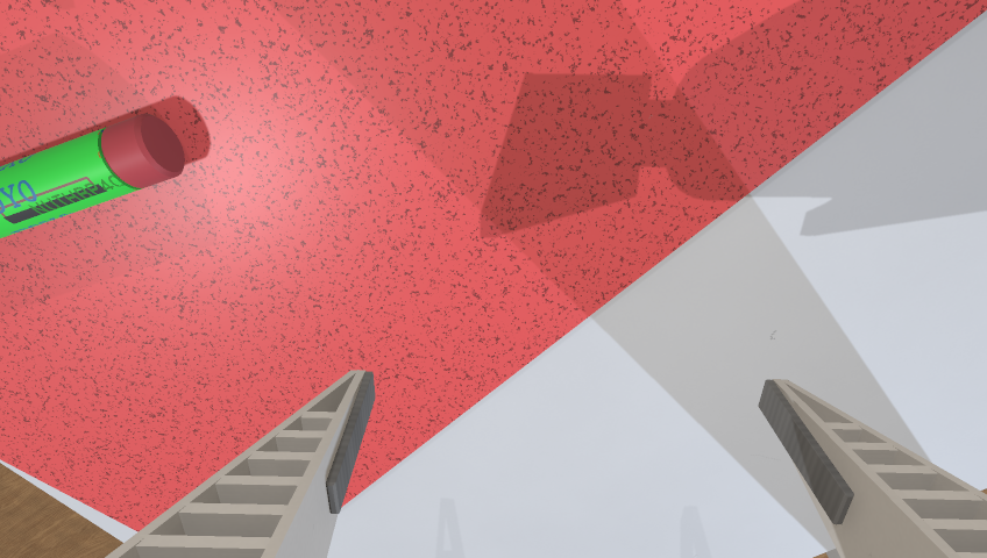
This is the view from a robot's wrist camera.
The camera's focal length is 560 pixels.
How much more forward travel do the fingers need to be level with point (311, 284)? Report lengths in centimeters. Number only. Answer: 5.3
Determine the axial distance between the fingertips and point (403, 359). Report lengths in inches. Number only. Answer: 2.1
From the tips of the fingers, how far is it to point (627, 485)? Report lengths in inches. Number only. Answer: 4.5
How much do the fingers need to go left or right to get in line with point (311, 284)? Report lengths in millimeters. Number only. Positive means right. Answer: -72
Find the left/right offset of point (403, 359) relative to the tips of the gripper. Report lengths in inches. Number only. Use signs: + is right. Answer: -1.8
